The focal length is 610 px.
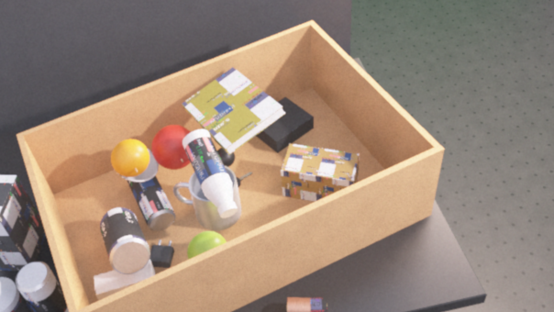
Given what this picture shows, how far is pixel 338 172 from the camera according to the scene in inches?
42.14

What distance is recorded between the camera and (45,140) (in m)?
1.079

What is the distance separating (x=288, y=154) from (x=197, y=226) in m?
0.208

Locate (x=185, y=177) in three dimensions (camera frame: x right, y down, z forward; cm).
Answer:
(-17.7, 4.2, 118.2)

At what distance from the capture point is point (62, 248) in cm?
95.4

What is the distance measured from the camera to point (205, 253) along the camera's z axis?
86.6cm

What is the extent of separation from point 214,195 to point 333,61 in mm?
370

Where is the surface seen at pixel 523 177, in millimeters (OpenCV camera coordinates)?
(873, 75, 2271)

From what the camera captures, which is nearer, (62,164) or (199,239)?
(199,239)

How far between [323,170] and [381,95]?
0.160 meters

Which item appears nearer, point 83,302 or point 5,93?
point 83,302

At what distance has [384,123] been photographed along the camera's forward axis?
1.092 meters

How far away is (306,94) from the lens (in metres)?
1.318

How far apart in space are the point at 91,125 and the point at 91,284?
0.285m

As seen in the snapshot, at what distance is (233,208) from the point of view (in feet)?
3.255

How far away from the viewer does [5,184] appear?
38.91 inches
